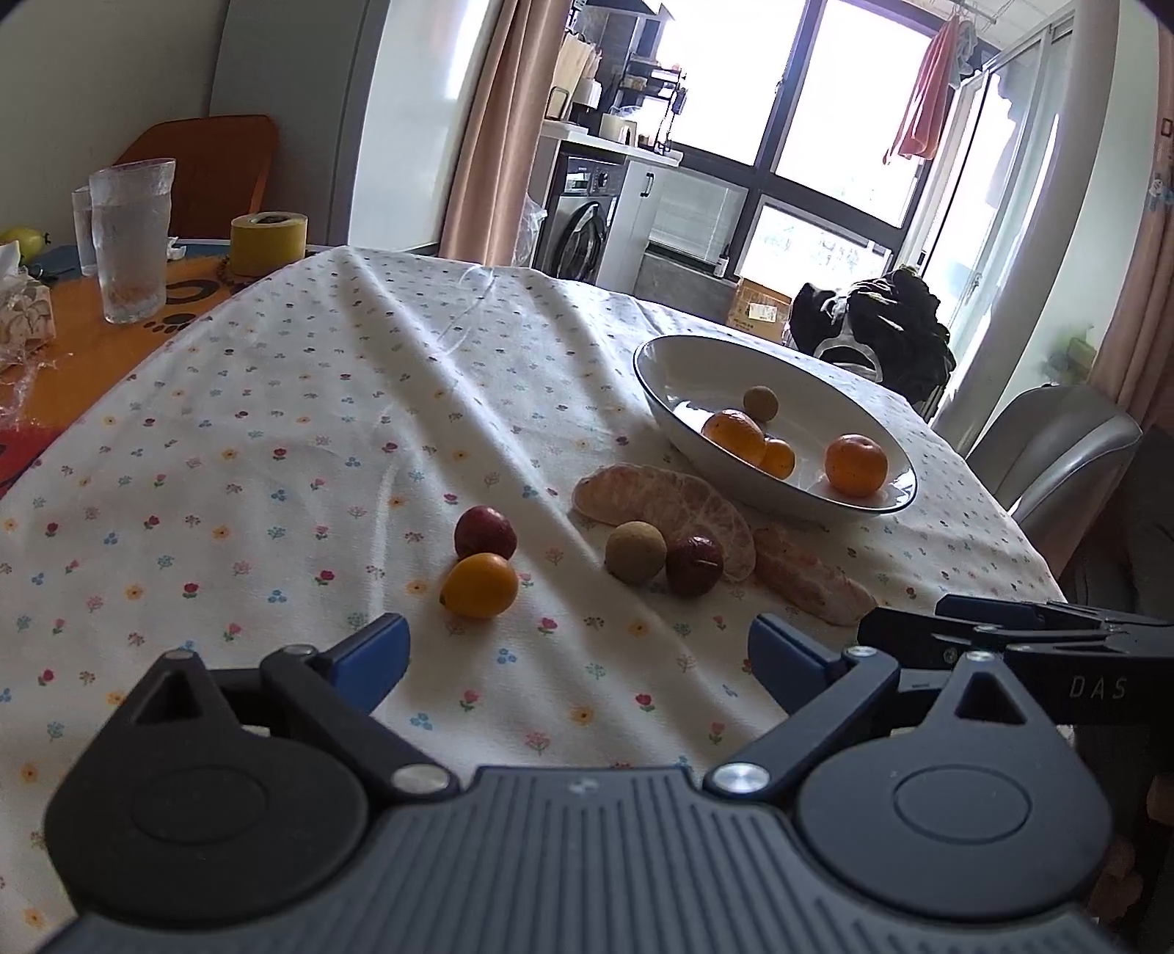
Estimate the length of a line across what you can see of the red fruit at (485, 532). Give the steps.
Real span ~ 2.4 cm
Edge pixels: (454, 532), (514, 532)
Span in the image = 514 - 454 = 60 px
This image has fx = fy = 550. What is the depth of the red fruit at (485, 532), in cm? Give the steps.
Distance = focal length * real span / span in the image = 550 * 2.4 / 60 = 22.0 cm
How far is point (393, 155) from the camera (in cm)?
87.7
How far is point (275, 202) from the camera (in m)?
0.865
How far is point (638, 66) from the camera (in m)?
2.226
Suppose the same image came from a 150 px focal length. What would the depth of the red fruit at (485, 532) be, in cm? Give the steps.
Distance = focal length * real span / span in the image = 150 * 2.4 / 60 = 6.0 cm
